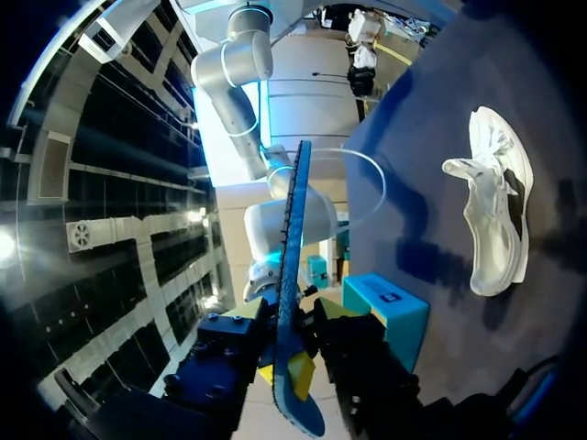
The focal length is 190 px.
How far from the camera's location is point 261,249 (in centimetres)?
36.0

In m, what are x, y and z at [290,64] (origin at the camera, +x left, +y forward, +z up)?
(0.016, 1.858, 2.057)

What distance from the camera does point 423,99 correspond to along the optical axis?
325 mm

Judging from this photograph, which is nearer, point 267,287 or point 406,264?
point 267,287

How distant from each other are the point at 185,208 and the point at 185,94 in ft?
11.38

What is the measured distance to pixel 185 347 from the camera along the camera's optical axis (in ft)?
13.57

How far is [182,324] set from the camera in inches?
168.83

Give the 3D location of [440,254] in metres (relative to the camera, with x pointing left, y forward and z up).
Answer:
(-0.353, 0.356, -0.070)

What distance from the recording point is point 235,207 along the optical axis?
90.12 inches

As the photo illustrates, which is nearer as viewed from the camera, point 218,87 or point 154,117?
point 218,87

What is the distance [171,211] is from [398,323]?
5258mm

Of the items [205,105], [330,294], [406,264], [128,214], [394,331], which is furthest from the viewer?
[128,214]

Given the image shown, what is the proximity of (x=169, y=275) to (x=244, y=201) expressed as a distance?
11.522 feet

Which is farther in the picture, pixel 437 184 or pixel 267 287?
pixel 437 184

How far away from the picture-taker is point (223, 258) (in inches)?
236.29

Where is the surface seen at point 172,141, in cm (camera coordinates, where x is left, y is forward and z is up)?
(318.0, 414.2, 223.4)

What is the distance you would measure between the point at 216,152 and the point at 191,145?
171.36 inches

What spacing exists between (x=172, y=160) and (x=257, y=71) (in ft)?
17.02

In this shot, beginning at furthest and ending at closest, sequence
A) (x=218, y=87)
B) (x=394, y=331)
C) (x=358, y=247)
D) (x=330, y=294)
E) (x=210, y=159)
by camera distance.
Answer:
(x=330, y=294) → (x=210, y=159) → (x=358, y=247) → (x=394, y=331) → (x=218, y=87)

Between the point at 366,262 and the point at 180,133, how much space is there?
18.582 feet

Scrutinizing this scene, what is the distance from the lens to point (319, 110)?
2.03 meters

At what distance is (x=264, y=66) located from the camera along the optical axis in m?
0.31

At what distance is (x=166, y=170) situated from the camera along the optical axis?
4.04 metres
